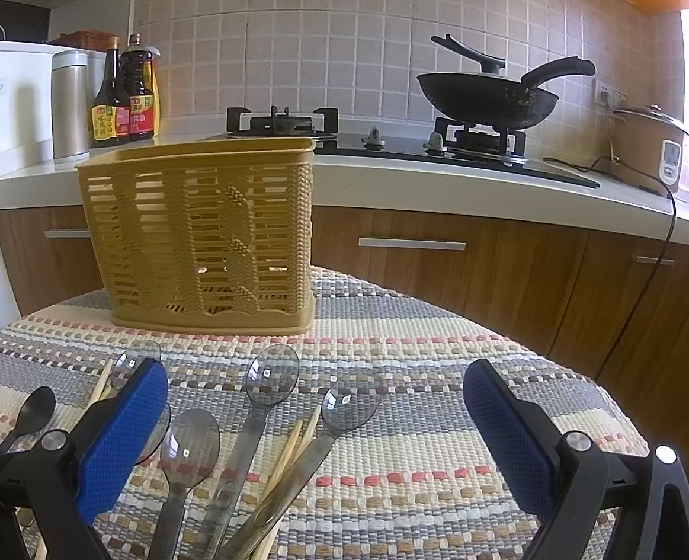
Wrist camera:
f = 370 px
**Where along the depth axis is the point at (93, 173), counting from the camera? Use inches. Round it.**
Measured from the camera, the point at (93, 173) is 9in away.

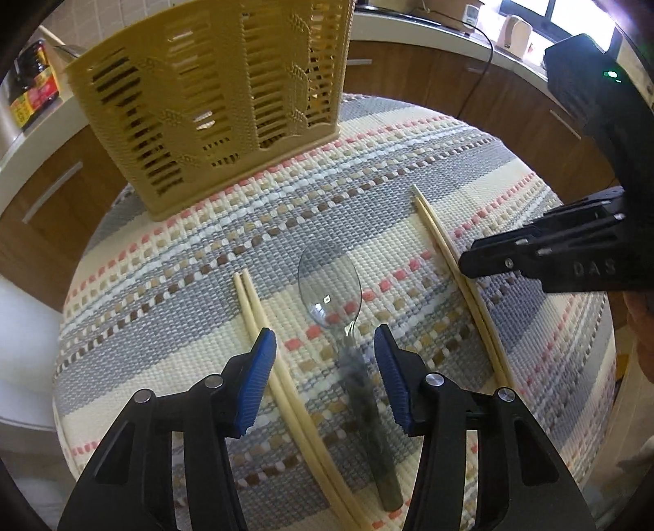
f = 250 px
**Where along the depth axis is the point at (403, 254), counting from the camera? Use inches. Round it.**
Measured from the camera, the point at (403, 254) is 7in away.

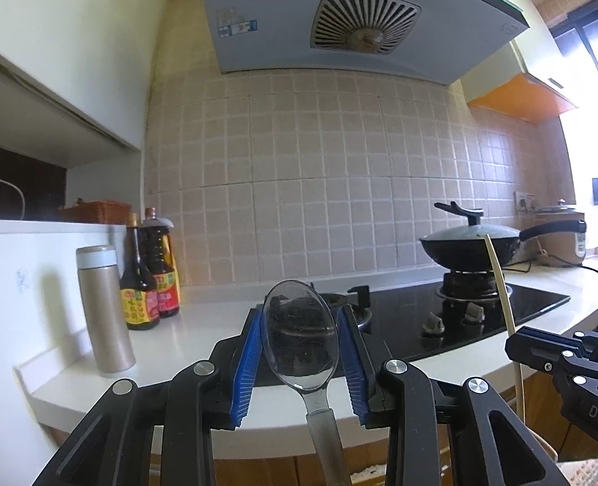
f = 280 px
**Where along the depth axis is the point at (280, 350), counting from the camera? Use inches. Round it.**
Measured from the camera, the point at (280, 350) is 5in away.

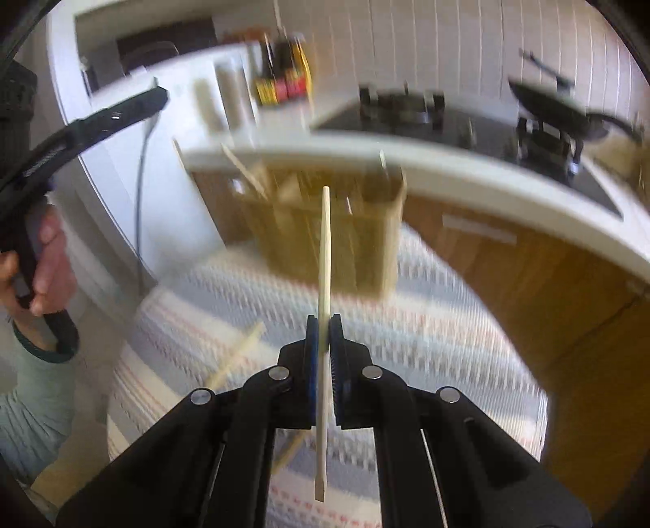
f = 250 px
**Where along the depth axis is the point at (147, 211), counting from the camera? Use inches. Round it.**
Measured from the camera, the point at (147, 211) is 20in away.

